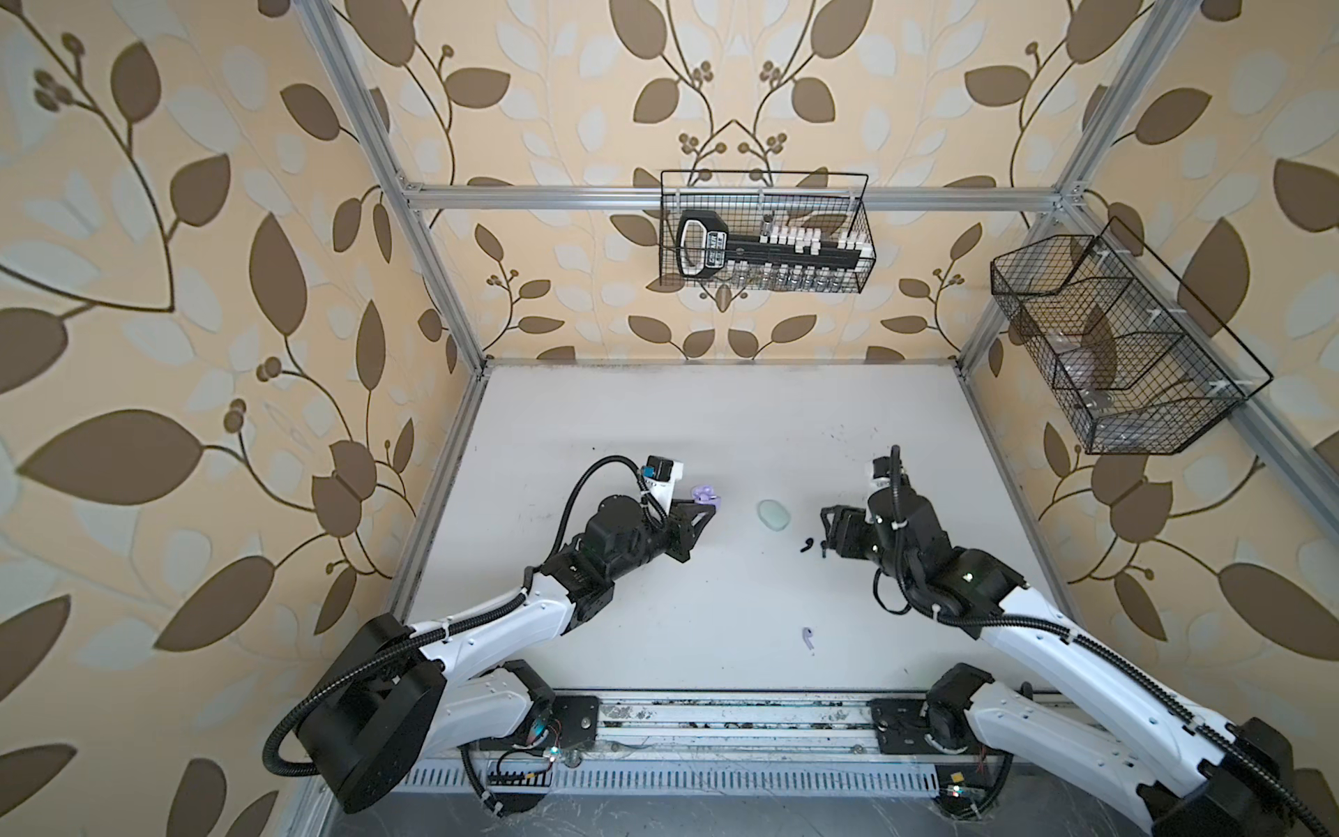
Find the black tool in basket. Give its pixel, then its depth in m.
(706, 245), 0.847 m
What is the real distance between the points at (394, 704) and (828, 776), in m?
0.589
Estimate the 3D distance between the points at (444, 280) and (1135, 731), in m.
1.229
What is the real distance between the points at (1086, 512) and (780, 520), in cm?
53.0
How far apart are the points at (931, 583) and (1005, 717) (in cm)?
19.4
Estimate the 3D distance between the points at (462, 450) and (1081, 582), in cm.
120.4
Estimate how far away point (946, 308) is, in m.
1.134
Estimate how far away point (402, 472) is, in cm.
96.9
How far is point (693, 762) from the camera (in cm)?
72.2
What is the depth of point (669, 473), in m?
0.721
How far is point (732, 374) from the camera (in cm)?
121.6
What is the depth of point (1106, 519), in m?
0.853
